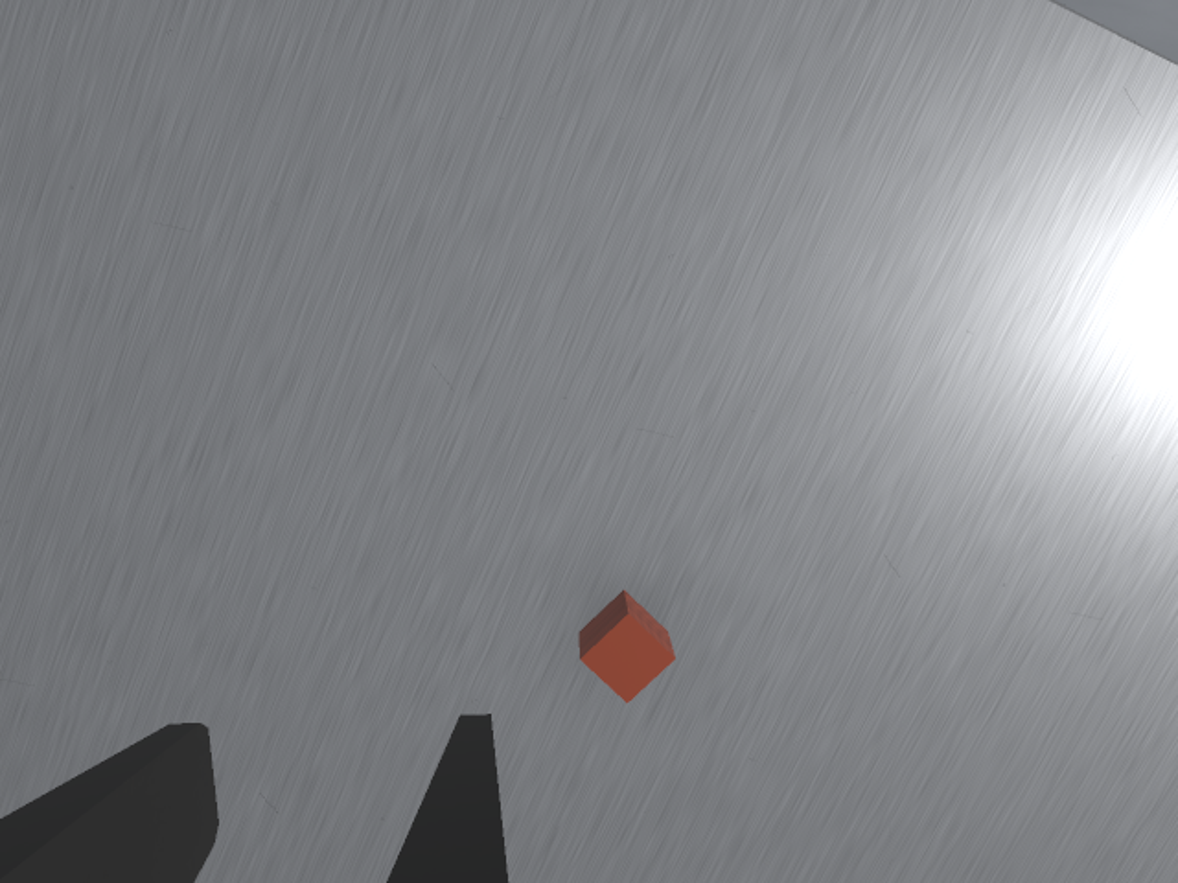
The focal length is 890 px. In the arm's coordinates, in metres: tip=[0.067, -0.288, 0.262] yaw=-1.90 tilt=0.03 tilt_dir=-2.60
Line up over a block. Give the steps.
Block: pixel (626, 646)
Going straight down, the gripper lands at: (501, 408)
Error right in the image ≈ 0.048 m
Error up in the image ≈ -0.094 m
Image right, in the arm's axes = (cos(yaw), sin(yaw)) = (cos(-1.90), sin(-1.90)) = (-0.323, -0.946)
Image up, in the arm's axes = (-sin(yaw), cos(yaw)) = (0.946, -0.323)
Move = error right × image right + error up × image up = 0.048 × (-0.323, -0.946) + (-0.094) × (0.946, -0.323) = (-0.104, -0.015) m
Target = tip + move = (0.067, -0.288) + (-0.104, -0.015) = (-0.037, -0.303) m
Length of the move = √((-0.104)² + (-0.015)²) = 0.105 m
Lined up before the move (within 0.02 m)? 0.105 ≥ 0.02, so no
